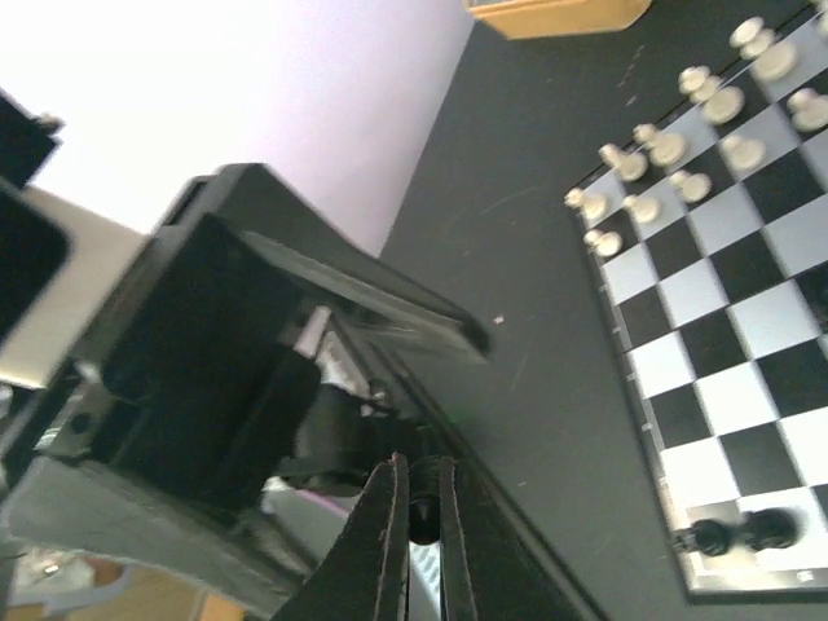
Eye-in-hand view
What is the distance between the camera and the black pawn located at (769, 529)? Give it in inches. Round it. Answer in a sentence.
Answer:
Measured from the camera, the black pawn located at (769, 529) is 9 inches away.
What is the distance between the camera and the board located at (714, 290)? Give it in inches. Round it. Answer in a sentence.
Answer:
Measured from the camera, the board located at (714, 290) is 11 inches away.
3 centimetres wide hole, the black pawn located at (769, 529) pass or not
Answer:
Yep
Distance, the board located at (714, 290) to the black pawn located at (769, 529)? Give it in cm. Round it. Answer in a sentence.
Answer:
Measured point to point, the board located at (714, 290) and the black pawn located at (769, 529) are 12 centimetres apart.
